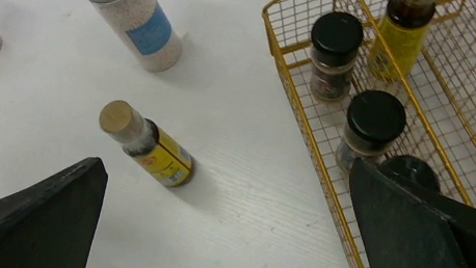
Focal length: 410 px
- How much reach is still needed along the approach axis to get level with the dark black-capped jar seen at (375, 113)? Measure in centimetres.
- 10.4 cm forward.
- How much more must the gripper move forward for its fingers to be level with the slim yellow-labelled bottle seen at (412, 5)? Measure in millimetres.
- 169 mm from the fingertips.
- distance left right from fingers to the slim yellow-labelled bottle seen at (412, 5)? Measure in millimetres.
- That's 135 mm right.
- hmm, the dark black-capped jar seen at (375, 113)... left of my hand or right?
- Going by the photo, right.
